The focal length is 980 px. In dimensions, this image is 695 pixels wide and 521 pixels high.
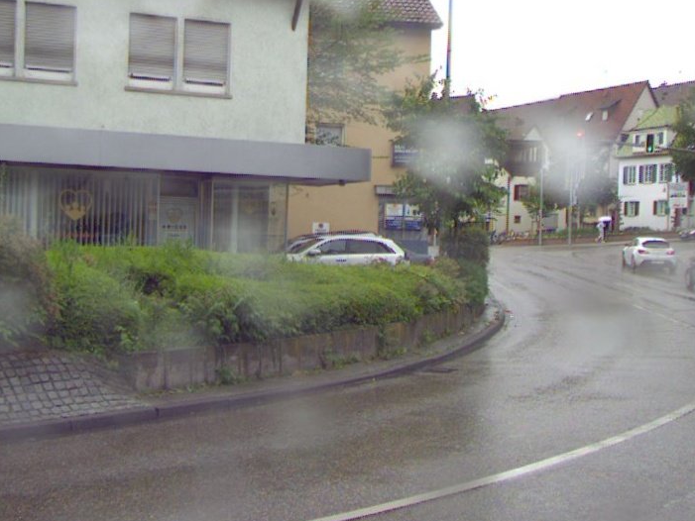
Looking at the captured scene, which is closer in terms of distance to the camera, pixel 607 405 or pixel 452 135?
pixel 607 405

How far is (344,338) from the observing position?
43.6 ft

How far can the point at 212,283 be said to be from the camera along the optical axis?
11.3m

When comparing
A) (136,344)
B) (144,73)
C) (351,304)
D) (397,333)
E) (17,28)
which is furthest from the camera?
(144,73)

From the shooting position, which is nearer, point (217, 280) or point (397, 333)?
point (217, 280)

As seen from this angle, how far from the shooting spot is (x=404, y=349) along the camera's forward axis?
1445cm

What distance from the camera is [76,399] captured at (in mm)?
9203

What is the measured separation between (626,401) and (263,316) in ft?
13.4

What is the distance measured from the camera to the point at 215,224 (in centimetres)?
2439

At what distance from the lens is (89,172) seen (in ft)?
75.3

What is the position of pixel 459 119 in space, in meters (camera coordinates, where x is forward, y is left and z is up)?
(19.26, -2.08, 2.62)

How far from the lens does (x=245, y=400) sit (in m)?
11.0

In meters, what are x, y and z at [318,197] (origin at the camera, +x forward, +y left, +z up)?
(34.35, 1.09, 2.13)

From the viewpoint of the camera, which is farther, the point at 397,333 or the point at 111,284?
the point at 397,333

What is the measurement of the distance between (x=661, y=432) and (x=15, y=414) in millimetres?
5726

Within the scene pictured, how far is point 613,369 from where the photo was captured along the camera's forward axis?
1276cm

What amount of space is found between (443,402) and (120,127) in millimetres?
10392

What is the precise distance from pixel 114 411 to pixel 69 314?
1.36 metres

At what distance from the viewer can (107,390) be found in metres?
9.42

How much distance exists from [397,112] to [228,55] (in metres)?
3.75

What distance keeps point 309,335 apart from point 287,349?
52 cm

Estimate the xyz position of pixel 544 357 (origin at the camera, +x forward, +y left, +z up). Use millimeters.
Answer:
(14079, -2666, -1284)

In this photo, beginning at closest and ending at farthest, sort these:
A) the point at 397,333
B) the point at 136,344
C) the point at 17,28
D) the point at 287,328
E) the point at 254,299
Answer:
the point at 136,344
the point at 254,299
the point at 287,328
the point at 397,333
the point at 17,28
